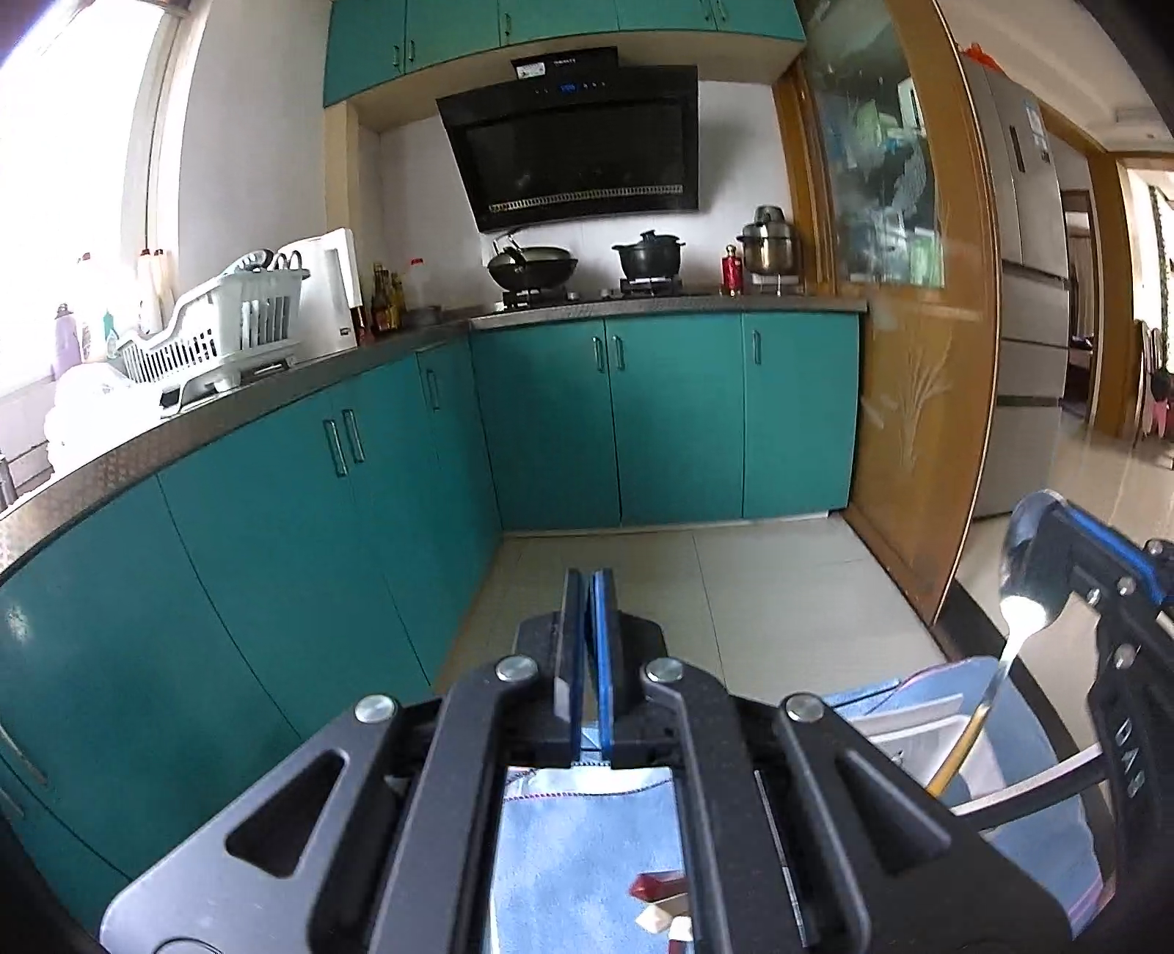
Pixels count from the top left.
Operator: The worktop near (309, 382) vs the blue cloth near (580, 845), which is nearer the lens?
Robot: blue cloth
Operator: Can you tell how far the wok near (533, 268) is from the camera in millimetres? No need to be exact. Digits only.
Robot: 1396
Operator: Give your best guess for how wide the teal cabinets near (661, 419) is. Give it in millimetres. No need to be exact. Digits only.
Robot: 425
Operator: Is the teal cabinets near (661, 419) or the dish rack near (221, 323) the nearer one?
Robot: dish rack
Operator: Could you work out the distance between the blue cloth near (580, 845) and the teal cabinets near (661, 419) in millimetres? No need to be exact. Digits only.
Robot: 1266
